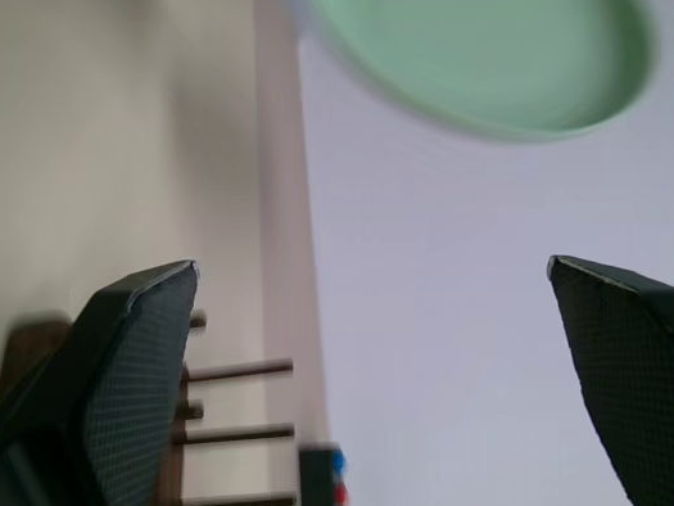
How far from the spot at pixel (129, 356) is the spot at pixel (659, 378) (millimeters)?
73 mm.
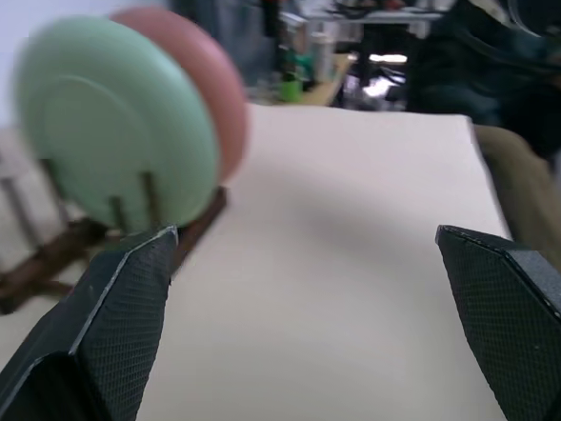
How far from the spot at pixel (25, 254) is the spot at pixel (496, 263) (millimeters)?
405 mm.
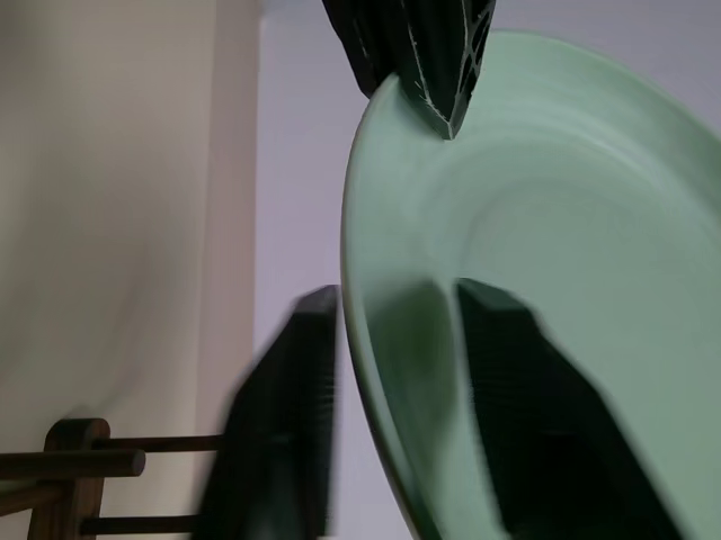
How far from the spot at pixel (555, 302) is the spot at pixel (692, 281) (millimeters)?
66 mm.
